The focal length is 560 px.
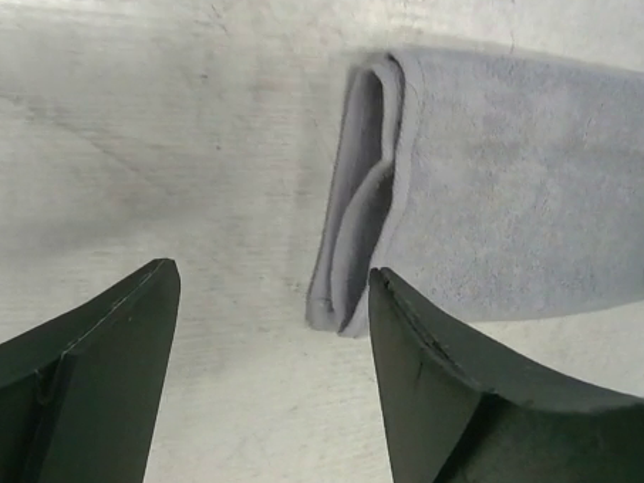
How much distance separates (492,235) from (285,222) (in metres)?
0.099

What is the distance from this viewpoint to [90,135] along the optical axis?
0.597 feet

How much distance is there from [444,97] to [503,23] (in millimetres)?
60

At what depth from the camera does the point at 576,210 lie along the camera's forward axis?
0.937 ft

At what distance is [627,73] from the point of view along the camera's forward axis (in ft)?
0.967

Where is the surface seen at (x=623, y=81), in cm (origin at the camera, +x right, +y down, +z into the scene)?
(15.3, -8.2, 28.7)

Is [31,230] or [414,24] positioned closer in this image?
[31,230]

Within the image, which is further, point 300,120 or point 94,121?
point 300,120

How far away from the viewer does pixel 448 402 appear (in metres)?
0.077

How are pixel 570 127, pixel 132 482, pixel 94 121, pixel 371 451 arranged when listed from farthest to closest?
pixel 371 451, pixel 570 127, pixel 94 121, pixel 132 482

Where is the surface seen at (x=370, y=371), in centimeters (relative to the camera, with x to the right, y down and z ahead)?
(2.3, 6.3, 27.9)

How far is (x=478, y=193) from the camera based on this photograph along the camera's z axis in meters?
0.247

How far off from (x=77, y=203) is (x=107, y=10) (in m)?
0.065

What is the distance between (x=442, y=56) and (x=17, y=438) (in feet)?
0.678

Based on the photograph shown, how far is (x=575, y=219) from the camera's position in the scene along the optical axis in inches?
11.31

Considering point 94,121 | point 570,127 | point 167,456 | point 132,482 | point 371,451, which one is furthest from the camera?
point 371,451

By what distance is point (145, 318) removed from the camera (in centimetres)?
12.0

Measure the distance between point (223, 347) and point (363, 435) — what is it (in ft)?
0.329

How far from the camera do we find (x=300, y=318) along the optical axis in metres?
0.249

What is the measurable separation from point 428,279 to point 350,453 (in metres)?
0.105

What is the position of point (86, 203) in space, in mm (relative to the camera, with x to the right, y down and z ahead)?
(-82, -13, 189)

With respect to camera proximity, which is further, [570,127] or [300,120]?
[570,127]

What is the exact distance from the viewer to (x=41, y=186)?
0.180 m
